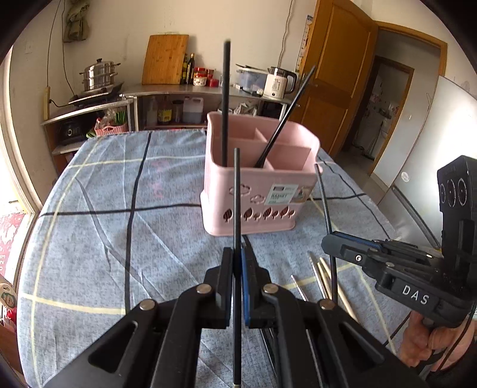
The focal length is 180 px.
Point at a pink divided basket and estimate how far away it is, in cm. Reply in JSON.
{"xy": [217, 179], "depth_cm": 19.3}
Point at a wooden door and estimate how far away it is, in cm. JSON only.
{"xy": [334, 75], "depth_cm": 108.2}
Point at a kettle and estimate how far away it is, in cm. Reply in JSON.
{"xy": [280, 81], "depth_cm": 99.4}
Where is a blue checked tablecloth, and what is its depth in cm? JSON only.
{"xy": [119, 194], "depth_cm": 26.6}
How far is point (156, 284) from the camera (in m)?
0.182
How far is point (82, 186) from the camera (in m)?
0.261
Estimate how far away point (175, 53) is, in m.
0.960
